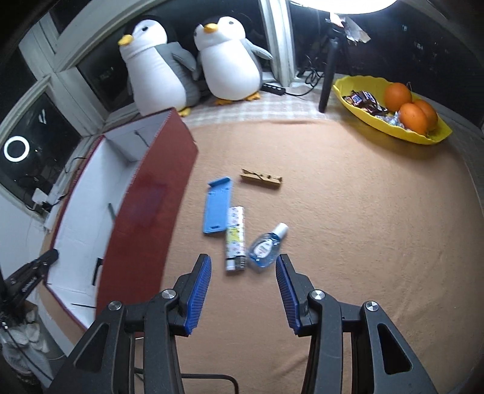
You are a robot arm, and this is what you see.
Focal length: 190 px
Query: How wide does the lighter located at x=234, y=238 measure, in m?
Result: It measures about 0.023 m.
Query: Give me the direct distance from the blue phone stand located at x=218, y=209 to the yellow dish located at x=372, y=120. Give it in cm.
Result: Roughly 28.9 cm.
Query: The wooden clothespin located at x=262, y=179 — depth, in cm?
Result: Around 25.1 cm.
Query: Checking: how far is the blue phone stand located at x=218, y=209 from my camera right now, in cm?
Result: 24.5 cm, roughly.
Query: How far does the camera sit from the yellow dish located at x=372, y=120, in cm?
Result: It's roughly 22.9 cm from the lens.
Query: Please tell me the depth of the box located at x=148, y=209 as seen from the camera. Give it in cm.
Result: It's roughly 20.2 cm from the lens.
